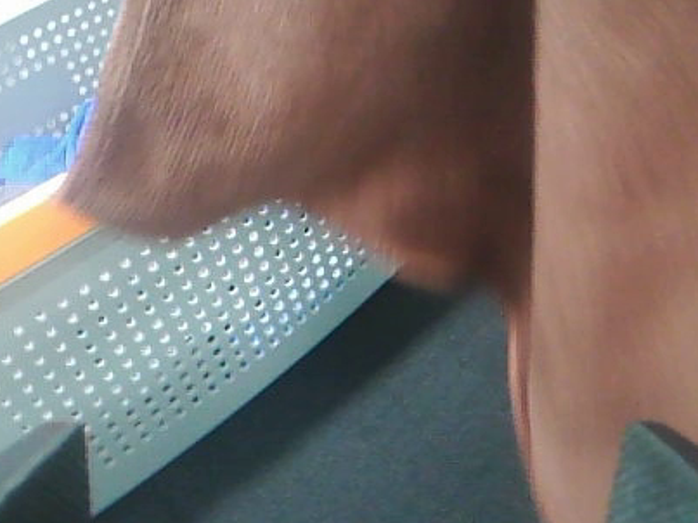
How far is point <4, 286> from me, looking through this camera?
0.332 m
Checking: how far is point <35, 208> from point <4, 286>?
0.034 m
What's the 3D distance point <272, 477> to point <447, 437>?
0.095 m
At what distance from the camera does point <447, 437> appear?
0.455 m
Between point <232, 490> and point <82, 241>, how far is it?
0.178 m
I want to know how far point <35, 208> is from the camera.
0.322 m
